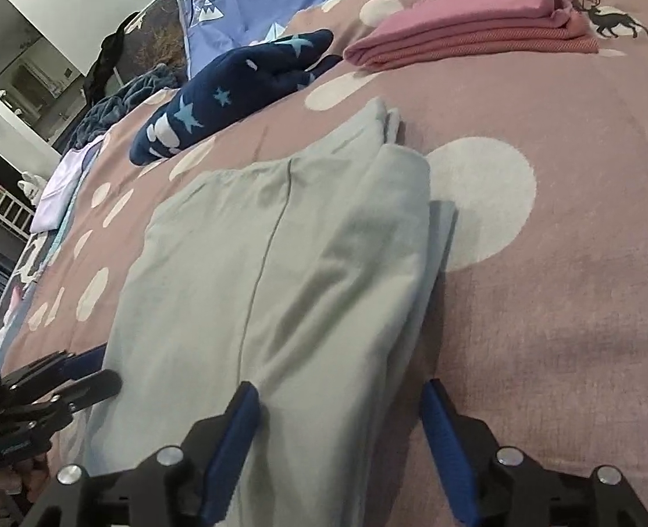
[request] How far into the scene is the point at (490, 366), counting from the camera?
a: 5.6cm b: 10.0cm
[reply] b
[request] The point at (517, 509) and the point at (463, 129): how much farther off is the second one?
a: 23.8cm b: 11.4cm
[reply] b
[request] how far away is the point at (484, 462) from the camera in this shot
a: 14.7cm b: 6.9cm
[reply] b
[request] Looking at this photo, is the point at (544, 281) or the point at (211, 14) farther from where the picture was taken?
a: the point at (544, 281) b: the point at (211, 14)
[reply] b
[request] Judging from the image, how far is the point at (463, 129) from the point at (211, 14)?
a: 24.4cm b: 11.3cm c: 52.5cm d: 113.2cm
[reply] d
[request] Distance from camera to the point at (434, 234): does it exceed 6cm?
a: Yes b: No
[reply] a
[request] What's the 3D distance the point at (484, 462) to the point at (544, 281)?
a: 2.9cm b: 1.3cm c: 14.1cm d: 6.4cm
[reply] d
